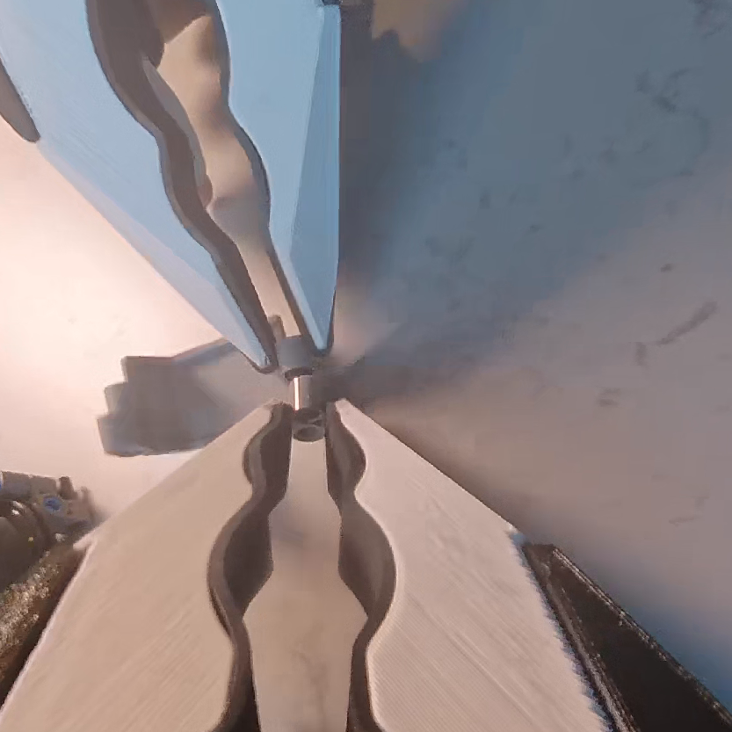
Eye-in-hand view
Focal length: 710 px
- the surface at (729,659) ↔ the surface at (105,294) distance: 18.2 centimeters
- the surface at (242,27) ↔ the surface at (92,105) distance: 3.2 centimeters
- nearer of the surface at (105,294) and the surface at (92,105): The surface at (92,105)
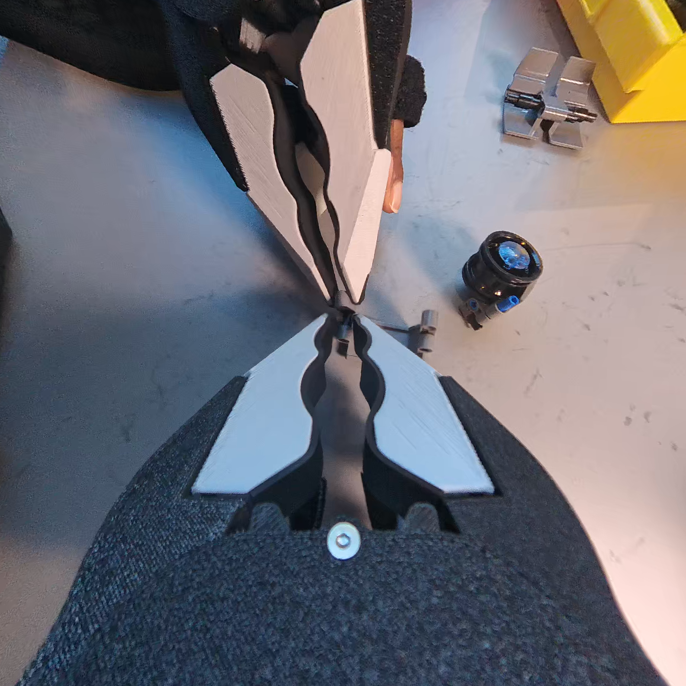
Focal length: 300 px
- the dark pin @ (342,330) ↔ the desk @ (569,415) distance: 13.0 centimeters
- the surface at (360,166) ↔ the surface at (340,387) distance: 9.8 centimeters
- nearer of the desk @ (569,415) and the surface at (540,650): The surface at (540,650)
